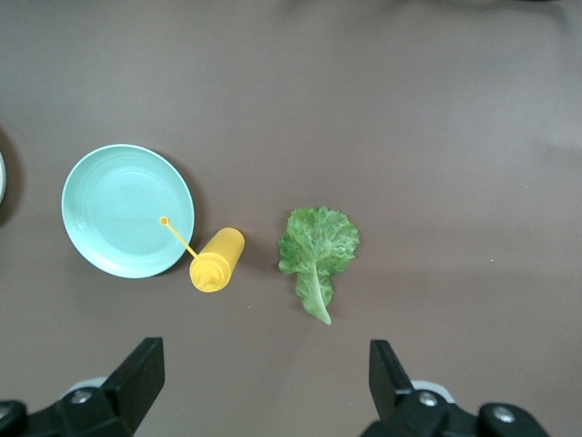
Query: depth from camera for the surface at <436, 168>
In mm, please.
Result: 508
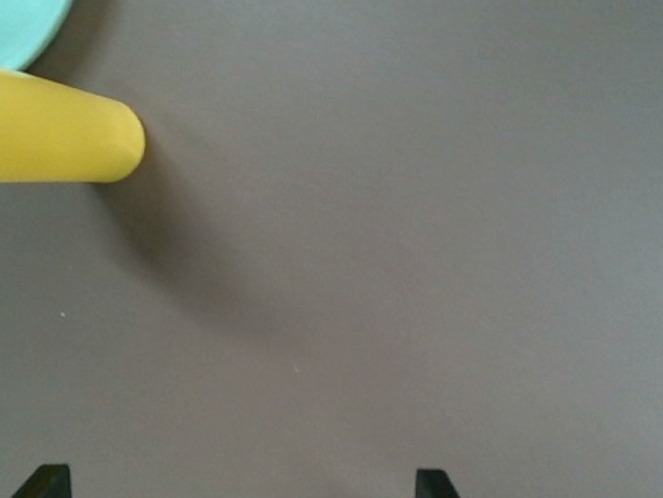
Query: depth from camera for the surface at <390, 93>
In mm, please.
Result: 311
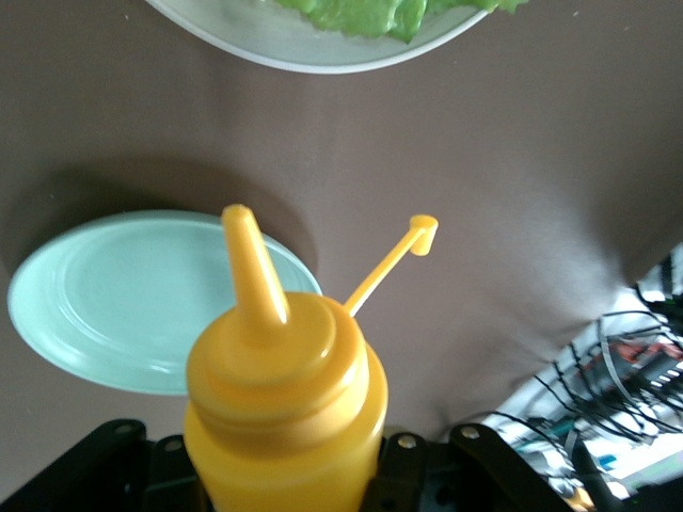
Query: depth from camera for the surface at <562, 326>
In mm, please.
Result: 444
